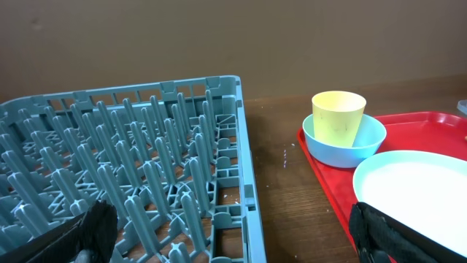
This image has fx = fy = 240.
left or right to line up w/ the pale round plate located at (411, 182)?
Looks like right.
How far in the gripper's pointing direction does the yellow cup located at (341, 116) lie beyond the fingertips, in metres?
Approximately 0.238 m.
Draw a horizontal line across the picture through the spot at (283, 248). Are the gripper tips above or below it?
The gripper tips appear above the spot at (283, 248) in the picture.
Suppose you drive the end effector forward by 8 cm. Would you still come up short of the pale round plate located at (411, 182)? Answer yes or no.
yes
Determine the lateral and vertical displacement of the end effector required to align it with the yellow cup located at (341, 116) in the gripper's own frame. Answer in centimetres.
In the gripper frame, pointing the fingers straight at the yellow cup located at (341, 116) calls for a shift of 15.1 cm to the right and 5.4 cm down.
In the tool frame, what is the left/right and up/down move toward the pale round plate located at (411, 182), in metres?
Move the gripper 0.237 m to the right and 0.126 m down.
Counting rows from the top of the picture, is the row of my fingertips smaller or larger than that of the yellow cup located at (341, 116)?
The row number is larger for the fingertips.
